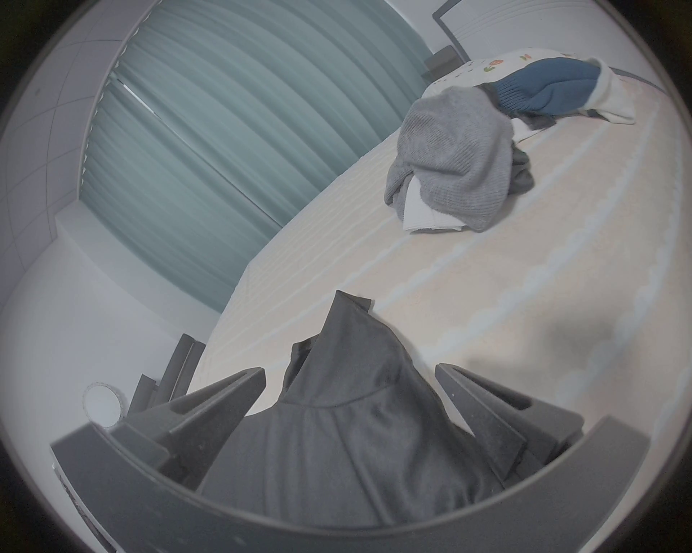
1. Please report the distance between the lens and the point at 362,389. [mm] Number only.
151
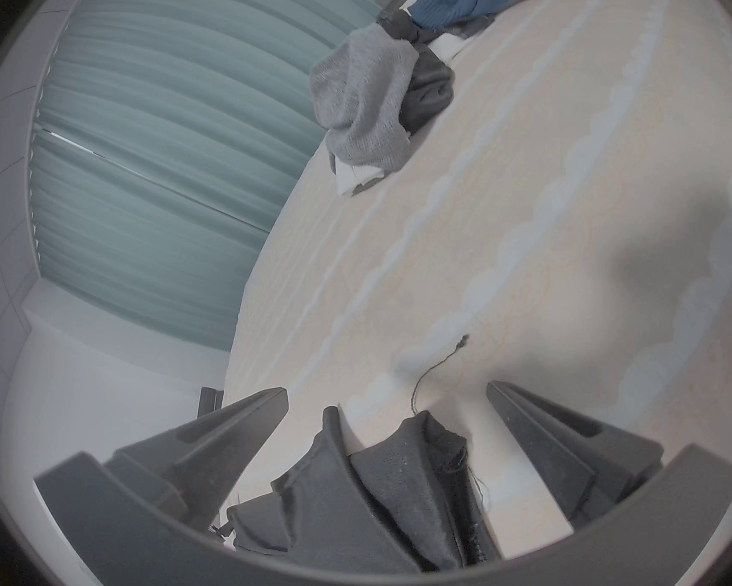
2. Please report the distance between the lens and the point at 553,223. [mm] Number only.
77
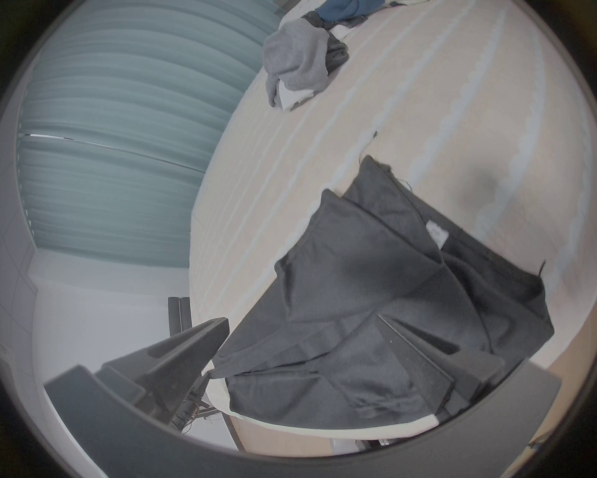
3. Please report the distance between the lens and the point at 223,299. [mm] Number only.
431
